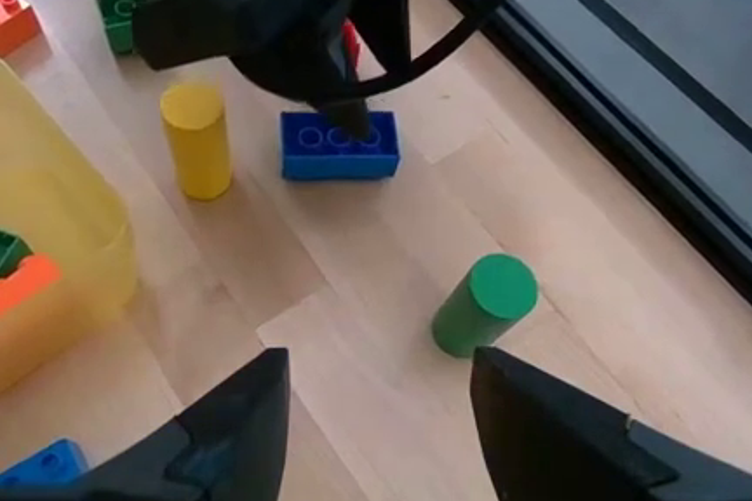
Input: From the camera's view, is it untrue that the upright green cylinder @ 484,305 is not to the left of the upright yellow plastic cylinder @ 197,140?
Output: no
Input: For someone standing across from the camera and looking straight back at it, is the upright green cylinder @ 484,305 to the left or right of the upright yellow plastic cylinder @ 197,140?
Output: left
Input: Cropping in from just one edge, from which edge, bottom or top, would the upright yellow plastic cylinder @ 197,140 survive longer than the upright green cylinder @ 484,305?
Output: bottom
